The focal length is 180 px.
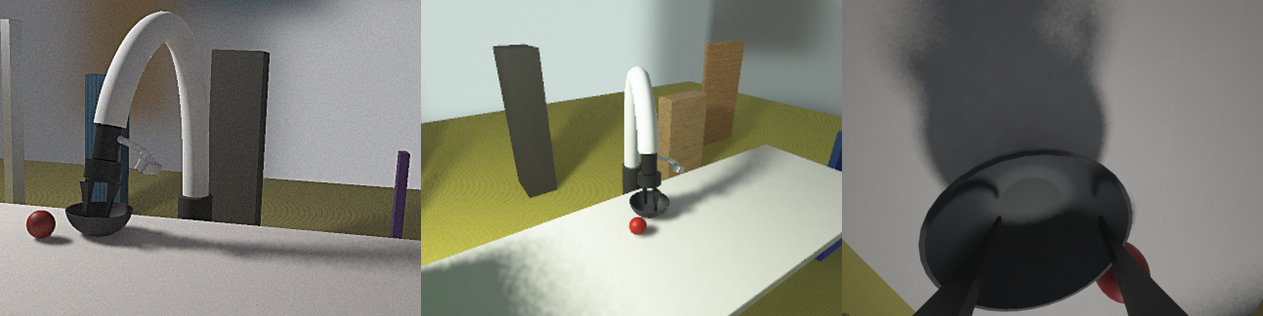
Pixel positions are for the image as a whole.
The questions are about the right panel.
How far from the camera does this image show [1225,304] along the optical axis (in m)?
0.364

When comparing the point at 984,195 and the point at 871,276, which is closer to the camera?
the point at 984,195

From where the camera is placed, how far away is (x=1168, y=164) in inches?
7.17

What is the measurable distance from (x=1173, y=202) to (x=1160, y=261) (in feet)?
0.342

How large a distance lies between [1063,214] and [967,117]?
11.9cm

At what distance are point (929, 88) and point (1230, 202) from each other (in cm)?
34.9

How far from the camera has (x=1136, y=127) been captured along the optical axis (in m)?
0.157

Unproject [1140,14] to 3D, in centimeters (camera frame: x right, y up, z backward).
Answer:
(6.2, 9.9, -12.3)

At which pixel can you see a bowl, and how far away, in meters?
(1034,226), 0.171 meters

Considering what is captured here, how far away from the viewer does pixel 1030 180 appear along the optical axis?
0.494 ft

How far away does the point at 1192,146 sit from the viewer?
0.589 ft

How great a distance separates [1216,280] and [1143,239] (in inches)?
8.96

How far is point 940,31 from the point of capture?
0.340 feet

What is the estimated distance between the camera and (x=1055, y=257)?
16.8cm

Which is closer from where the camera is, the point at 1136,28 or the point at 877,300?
the point at 1136,28

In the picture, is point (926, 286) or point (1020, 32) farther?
point (926, 286)

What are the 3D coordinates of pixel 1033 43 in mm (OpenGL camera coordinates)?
(-13, 75, -116)

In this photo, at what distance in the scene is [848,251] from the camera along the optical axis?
0.965 metres
